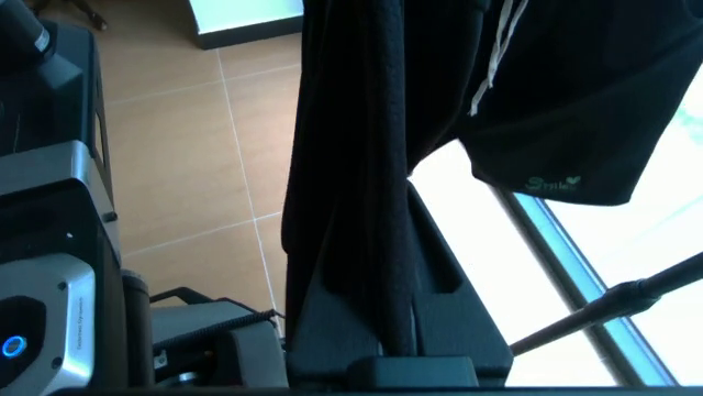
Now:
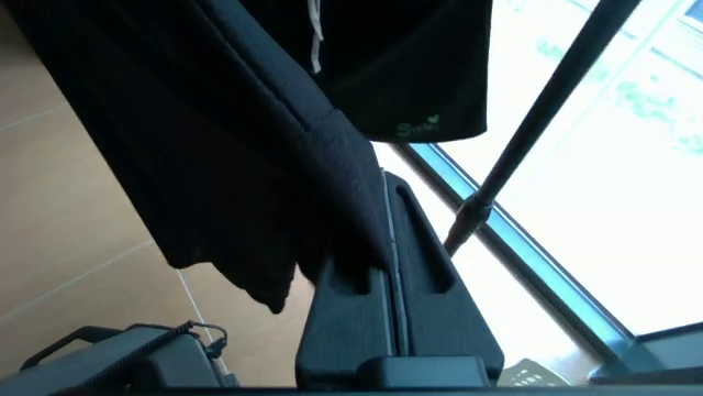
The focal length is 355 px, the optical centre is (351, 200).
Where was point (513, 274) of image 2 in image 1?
[599, 354]
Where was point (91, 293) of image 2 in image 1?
[188, 256]
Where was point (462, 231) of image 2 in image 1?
[602, 312]
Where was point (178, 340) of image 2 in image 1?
[259, 324]
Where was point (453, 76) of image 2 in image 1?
[613, 145]
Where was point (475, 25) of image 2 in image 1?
[661, 102]
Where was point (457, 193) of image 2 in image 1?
[552, 251]
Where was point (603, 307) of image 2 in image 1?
out of view
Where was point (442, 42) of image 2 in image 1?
[615, 111]
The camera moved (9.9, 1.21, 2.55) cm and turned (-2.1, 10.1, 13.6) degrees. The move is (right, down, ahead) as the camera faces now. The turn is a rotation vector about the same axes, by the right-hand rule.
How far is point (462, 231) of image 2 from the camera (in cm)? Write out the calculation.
Same point in image 1: (602, 312)
Lens distortion: small
With the camera's turn undone = (602, 312) rotated by (2.1, -10.1, -13.6) degrees = (532, 239)
Parallax in x = 532 − 462 = 70 px
Pixels from centre = 532 − 351 = 181 px
Depth = (focal length × move right − pixels from centre × move ahead) ÷ parallax = (355 × 9.9 − 181 × 2.55) ÷ 70 = (3514.5 − 461.55) ÷ 70 = 3052.95 ÷ 70 = 43.6 cm
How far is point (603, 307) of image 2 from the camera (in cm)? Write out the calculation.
Same point in image 1: out of view, so can't triangulate
Estimated depth ≈ 115.3 cm
